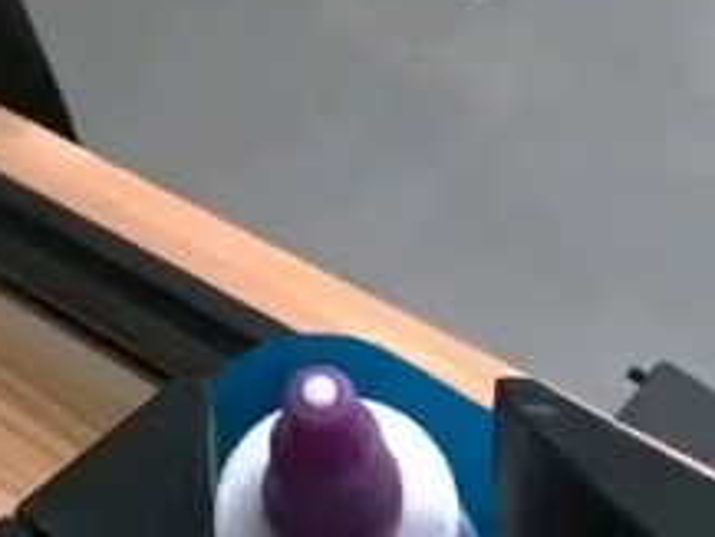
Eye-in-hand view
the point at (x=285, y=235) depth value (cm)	130
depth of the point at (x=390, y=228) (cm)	131
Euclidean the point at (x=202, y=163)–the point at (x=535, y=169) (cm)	42
